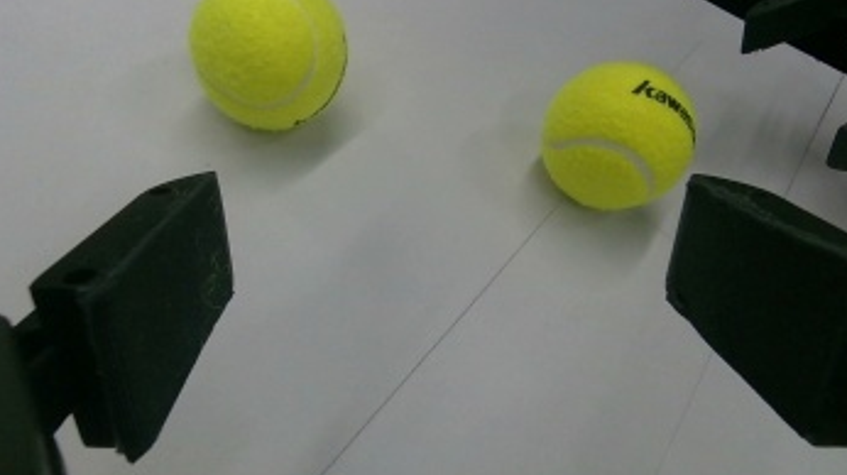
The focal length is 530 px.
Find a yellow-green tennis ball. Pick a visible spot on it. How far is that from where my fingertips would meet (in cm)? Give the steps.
Where the fingertips would meet: pixel (439, 224), depth: about 10.8 cm
Yellow-green tennis ball: pixel (265, 30), depth: about 20.1 cm
Forward = object depth - fingertip depth = 20.1 - 10.8 = 9.3 cm
Right of the fingertips: about -6.2 cm
Down from the fingertips: about -7.8 cm
Straight-line distance = sqrt(forward^2 + right^2 + down^2) = sqrt(9.3^2 + (-6.2)^2 + (-7.8)^2) = 13.6 cm
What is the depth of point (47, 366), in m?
0.065
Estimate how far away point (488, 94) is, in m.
0.296
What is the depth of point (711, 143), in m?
0.313
